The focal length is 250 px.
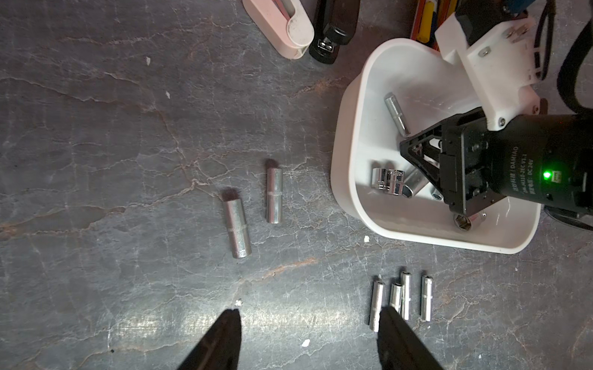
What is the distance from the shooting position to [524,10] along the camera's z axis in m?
0.179

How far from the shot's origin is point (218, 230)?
0.759ft

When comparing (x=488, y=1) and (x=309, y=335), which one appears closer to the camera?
(x=488, y=1)

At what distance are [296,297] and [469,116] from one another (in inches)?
8.48

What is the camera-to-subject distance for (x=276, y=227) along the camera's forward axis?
9.72 inches

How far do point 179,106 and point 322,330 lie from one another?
0.798 feet

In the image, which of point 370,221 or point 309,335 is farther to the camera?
point 309,335

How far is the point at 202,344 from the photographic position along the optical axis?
77mm

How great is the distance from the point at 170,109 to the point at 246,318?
187 millimetres

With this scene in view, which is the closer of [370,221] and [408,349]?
[408,349]

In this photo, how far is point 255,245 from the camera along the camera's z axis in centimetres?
24.1

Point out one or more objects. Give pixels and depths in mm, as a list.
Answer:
- pale pink clip [279, 16]: 223 mm
- black stapler [334, 10]: 217 mm

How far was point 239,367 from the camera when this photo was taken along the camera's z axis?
236 millimetres

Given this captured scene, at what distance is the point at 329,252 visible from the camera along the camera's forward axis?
0.864 feet

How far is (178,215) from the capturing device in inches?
8.73

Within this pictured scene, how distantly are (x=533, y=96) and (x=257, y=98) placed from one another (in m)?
0.225

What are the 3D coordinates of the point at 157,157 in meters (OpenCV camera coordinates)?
(-0.116, -0.022, 0.217)

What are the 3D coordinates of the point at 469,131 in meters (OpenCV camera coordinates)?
(0.130, -0.037, 0.181)
